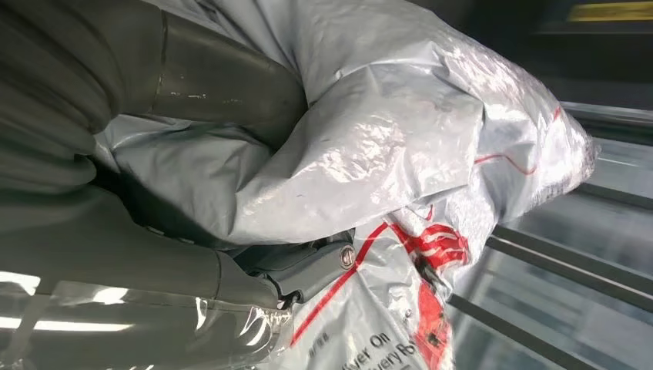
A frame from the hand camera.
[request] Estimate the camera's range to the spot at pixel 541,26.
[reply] 337 mm
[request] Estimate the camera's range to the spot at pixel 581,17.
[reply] 319 mm
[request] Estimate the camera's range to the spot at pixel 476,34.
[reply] 376 mm
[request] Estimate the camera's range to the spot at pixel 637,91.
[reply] 277 mm
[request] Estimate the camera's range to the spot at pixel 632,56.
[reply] 282 mm
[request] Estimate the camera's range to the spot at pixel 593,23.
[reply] 310 mm
